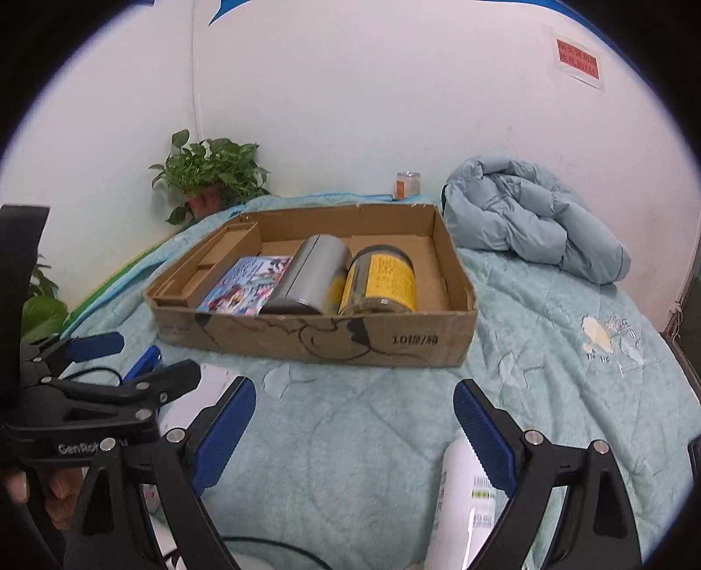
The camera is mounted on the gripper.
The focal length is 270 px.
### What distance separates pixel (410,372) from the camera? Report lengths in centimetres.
around 28.3 centimetres

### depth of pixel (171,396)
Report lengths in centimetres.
around 11.4 centimetres

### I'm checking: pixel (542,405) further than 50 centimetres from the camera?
no

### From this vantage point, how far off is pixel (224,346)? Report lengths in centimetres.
around 31.3 centimetres

